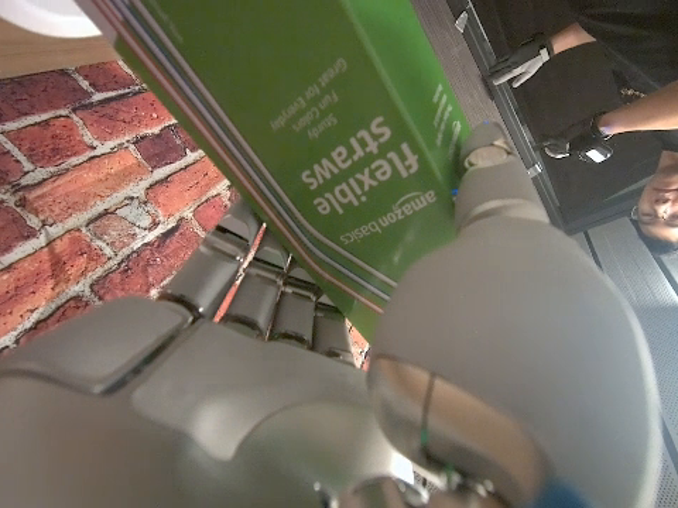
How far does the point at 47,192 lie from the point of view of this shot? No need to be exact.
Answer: It's 42 centimeters away.
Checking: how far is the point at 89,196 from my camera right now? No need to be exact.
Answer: 46 centimeters.
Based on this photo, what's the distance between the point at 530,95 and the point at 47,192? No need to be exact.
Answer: ~193 centimeters
